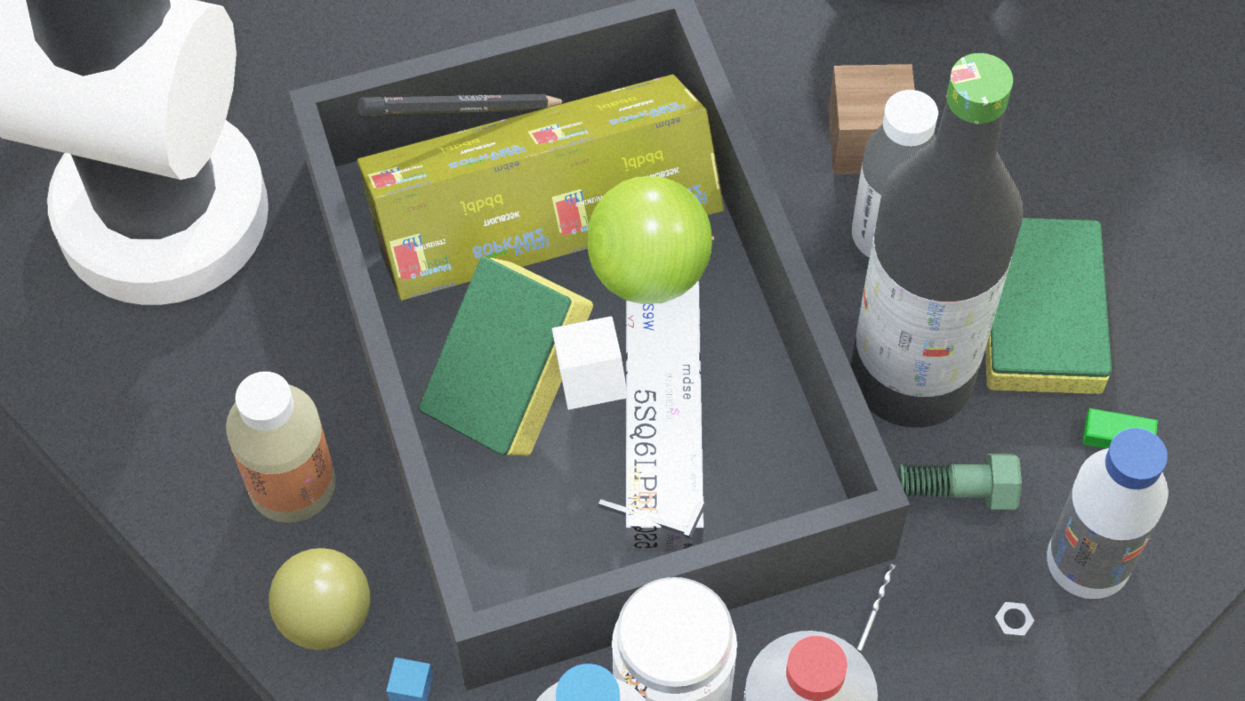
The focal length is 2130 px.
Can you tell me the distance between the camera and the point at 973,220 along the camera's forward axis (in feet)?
3.611

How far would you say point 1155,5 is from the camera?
1.434m

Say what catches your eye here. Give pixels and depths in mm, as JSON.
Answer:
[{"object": "jar", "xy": [675, 642], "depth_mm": 1082}]

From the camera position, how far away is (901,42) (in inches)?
55.94

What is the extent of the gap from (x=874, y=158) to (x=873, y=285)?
9.6cm

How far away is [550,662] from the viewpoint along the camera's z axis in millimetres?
1206

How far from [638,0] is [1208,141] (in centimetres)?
38.2

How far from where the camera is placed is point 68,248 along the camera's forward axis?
4.291 feet

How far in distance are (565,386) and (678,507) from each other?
0.095 metres

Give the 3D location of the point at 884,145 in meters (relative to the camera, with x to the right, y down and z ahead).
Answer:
(0.152, -0.119, 1.235)

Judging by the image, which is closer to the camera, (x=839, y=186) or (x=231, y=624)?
(x=231, y=624)

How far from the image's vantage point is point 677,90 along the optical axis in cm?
131.1

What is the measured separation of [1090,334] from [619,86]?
34.7cm

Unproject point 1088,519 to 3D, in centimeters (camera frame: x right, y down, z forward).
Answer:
(25.2, 9.1, 115.1)

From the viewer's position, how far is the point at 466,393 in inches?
48.90

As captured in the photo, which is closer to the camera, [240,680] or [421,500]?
[421,500]

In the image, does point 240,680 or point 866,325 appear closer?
point 866,325

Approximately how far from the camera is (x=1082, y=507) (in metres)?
1.151
